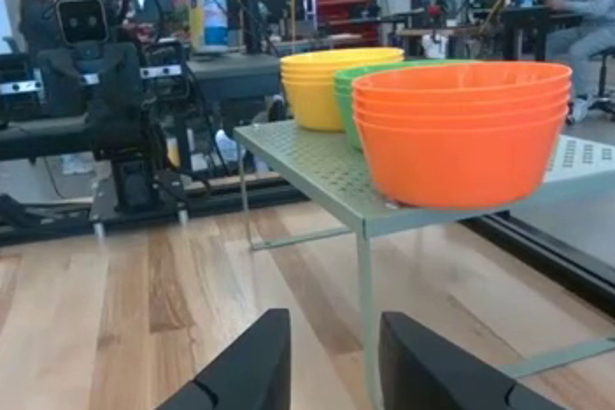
**Question:** How much reach is still needed along the approach axis to get level with the yellow bowl located at (311, 98)? (in inches) Number only.
**Answer:** 17.5

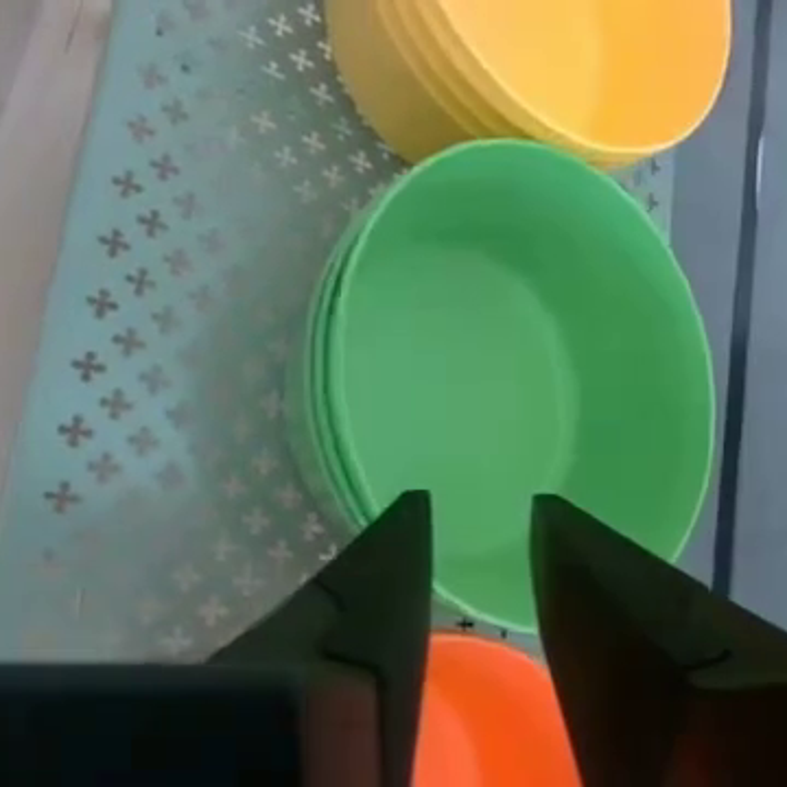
**Question:** How much reach is still needed along the approach axis to get level with the yellow bowl located at (597, 73)? (in inches) Number only.
**Answer:** 6.3

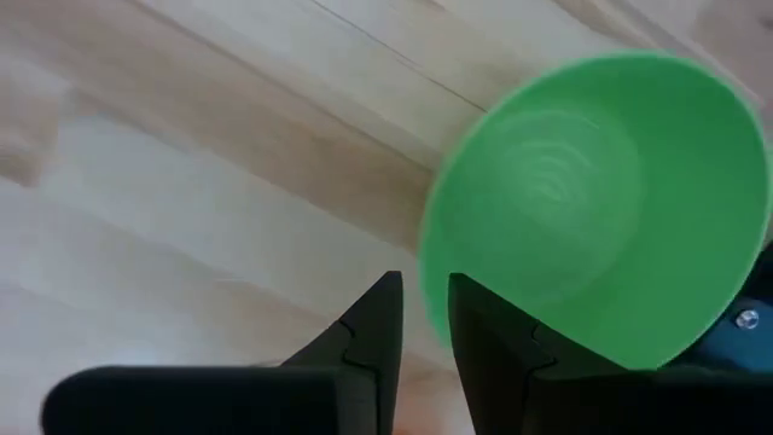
**Question:** How much reach is still needed along the approach axis to get level with the small glossy green plastic bowl located at (597, 215)? (in inches) Number only.
**Answer:** 2.6

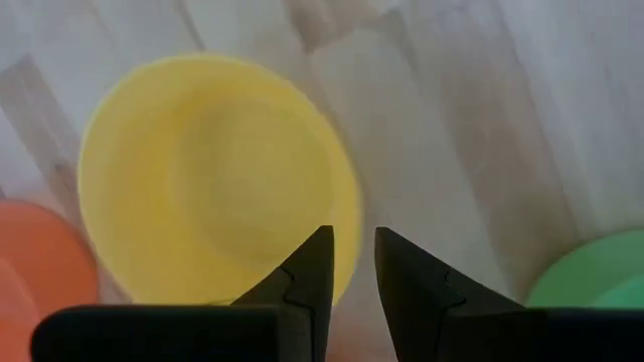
**Question:** How much reach is still needed along the approach axis to get level with the yellow bowl located at (217, 175)? (in inches) Number only.
**Answer:** 2.7

